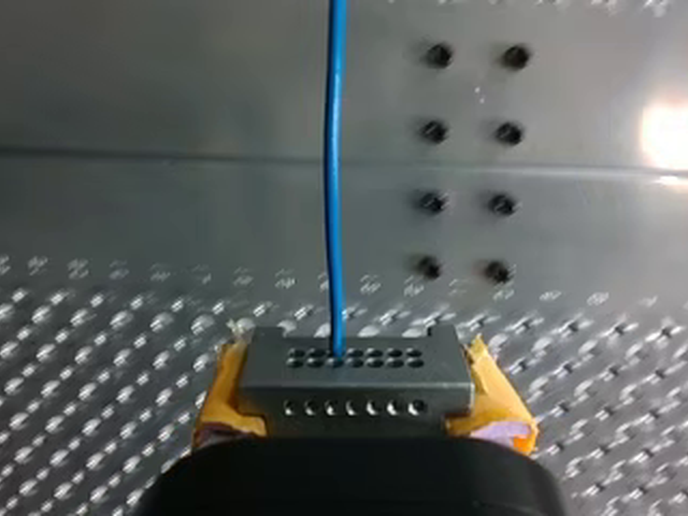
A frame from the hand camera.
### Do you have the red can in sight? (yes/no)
no

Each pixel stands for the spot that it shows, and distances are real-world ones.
### Measure how far pixel column 112, row 59 and pixel column 620, row 426 are from each other. Round it.
0.28 m

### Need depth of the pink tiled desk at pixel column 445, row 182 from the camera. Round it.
not in frame

### What distance separates pixel column 175, row 213 from pixel column 1, row 198? Round it.
0.08 m

